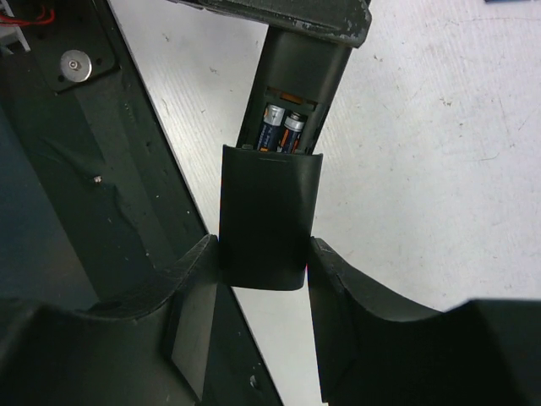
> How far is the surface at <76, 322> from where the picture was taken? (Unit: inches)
About 1.7 in
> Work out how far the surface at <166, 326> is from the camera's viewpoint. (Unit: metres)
About 0.071 m
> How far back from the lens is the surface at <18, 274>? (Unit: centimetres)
About 34.9 cm
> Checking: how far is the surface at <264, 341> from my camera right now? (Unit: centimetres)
About 36.0 cm
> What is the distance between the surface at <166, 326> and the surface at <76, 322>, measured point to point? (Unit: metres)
About 0.031 m
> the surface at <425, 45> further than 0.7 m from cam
Nope
